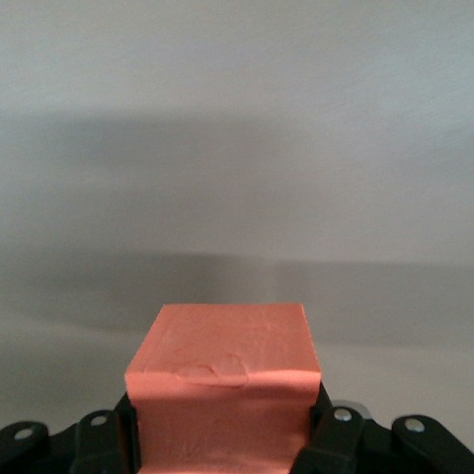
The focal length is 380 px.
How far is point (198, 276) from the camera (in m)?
0.264
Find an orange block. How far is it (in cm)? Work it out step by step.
Position in the image: (223, 377)
Endpoints: (127, 388), (318, 388)
Size in the image = 318 - 127 = 191 px
Physical size: about 6.2 cm
Depth = focal length * physical size / size in the image = 380 * 6.2 / 191 = 12.3 cm
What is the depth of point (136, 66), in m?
0.226
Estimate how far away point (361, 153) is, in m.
0.230
